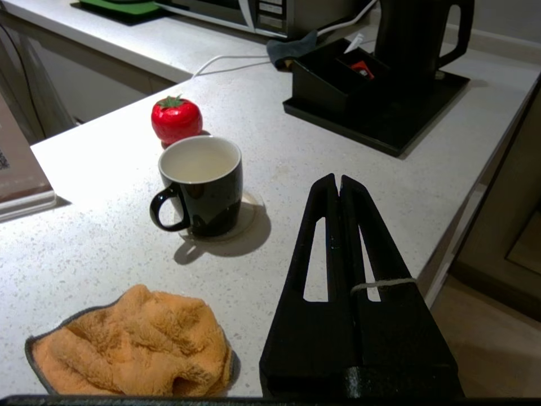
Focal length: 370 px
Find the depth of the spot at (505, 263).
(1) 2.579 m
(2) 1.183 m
(2) 1.183 m
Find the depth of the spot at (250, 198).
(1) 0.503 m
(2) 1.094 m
(1) 0.503 m
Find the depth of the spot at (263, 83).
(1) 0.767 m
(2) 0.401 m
(1) 0.767 m
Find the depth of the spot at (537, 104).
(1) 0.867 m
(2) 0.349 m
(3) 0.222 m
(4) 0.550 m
(1) 0.867 m
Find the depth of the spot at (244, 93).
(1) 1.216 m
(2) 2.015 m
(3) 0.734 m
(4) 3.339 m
(3) 0.734 m
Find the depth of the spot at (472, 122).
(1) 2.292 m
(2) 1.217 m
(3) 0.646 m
(3) 0.646 m
